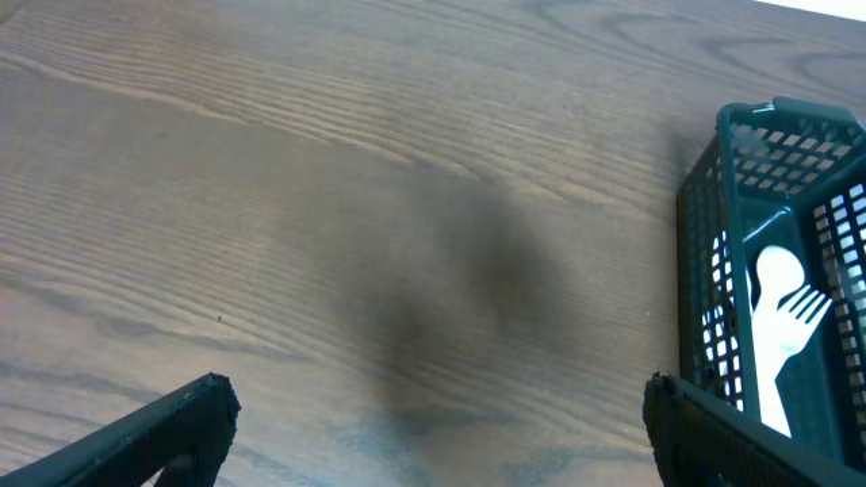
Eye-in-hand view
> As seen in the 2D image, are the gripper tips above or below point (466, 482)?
above
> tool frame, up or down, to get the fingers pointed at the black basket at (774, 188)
down
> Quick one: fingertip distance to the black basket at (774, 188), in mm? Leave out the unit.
397
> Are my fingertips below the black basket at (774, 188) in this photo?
yes
